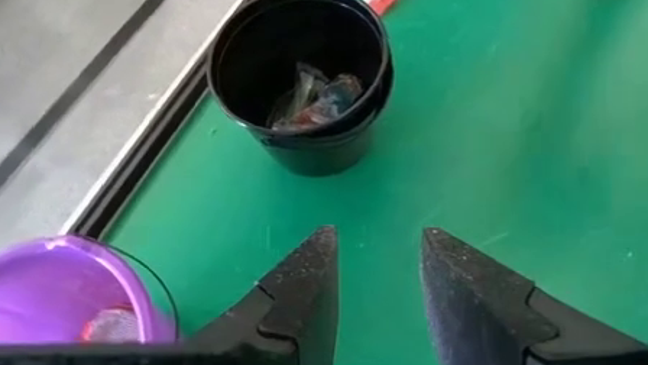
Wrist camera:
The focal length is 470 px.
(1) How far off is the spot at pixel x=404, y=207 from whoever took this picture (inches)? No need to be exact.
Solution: 17in.
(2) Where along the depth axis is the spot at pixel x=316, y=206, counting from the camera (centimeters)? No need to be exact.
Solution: 44cm.
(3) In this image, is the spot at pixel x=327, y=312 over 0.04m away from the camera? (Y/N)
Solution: Y.
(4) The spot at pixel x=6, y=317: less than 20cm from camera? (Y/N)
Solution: N.
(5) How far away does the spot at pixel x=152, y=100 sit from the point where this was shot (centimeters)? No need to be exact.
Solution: 159cm.
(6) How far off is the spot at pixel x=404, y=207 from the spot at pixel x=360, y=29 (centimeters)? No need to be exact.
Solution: 16cm.
